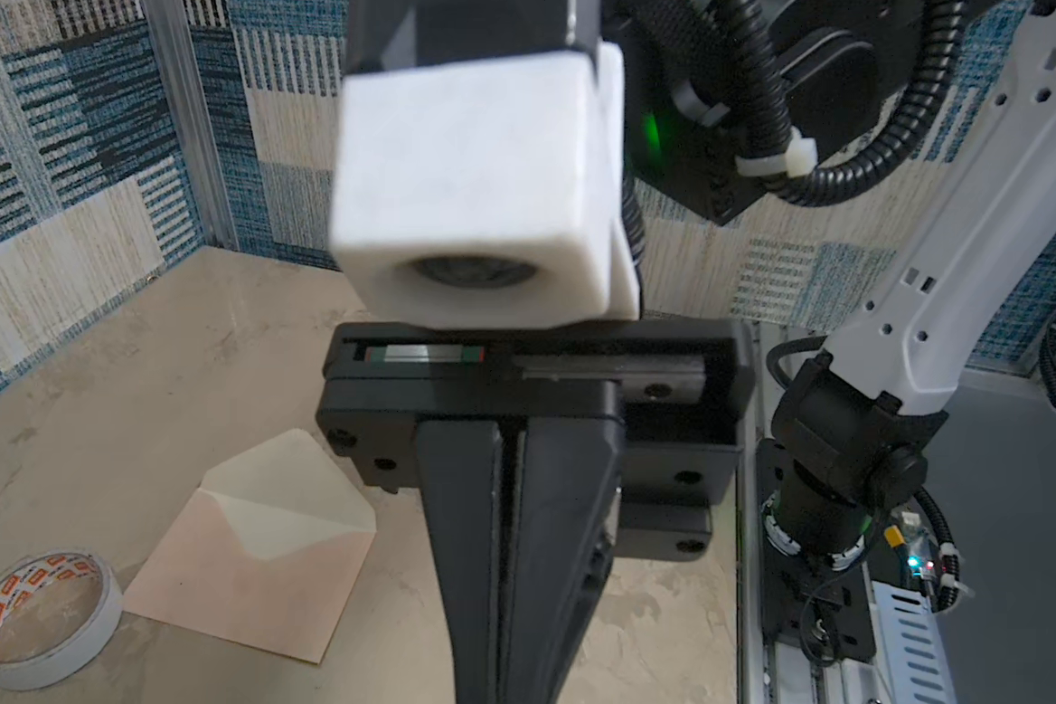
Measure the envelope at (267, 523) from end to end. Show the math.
True span ≈ 19.5 cm
Edges: (219, 637), (307, 431)
Apparent span = √((307 - 219)² + (637 - 431)²) = 224 px
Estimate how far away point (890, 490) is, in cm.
38.4
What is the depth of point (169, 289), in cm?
77.4
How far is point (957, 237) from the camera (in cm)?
32.7
